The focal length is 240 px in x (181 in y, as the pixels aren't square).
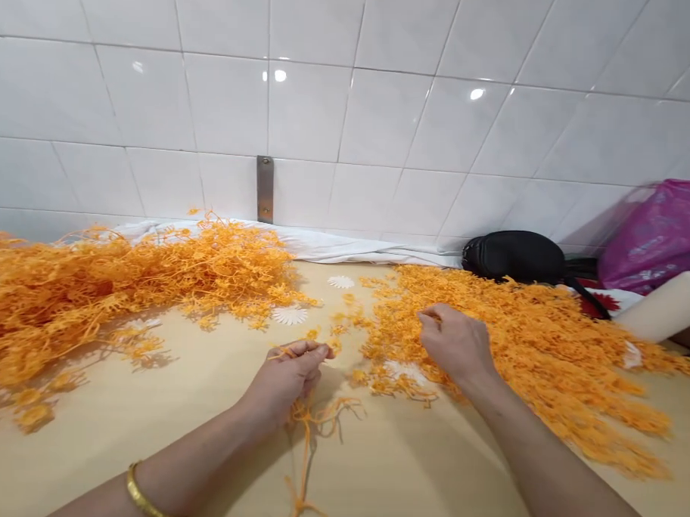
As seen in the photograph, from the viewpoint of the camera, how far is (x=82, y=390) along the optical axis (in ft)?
0.72

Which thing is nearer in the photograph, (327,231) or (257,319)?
(257,319)

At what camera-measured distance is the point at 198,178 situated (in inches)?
19.39

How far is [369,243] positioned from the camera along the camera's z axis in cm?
60.7

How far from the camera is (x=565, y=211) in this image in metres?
0.69

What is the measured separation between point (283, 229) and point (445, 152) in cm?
41.9

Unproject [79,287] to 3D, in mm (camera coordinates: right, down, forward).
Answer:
(-375, 54, 286)

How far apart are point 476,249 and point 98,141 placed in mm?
895

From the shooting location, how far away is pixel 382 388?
0.976 feet

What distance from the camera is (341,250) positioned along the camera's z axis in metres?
0.60

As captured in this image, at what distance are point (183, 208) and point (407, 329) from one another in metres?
0.60

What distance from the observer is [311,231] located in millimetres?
586

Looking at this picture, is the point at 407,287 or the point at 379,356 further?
the point at 407,287

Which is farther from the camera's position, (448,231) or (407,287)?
(448,231)

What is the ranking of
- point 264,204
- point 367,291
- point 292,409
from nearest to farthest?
point 292,409
point 367,291
point 264,204

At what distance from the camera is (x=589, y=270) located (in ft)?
2.43

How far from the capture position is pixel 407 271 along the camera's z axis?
1.953ft

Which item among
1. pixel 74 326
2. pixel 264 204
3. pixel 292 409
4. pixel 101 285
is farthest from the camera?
pixel 264 204

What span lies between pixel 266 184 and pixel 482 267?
1.866 ft

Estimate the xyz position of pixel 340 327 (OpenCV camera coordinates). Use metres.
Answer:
(-0.009, 0.147, 0.383)

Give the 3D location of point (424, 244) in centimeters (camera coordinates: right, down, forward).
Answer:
(20.7, -5.1, 66.8)

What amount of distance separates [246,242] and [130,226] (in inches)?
11.27

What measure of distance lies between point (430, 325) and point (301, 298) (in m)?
0.22
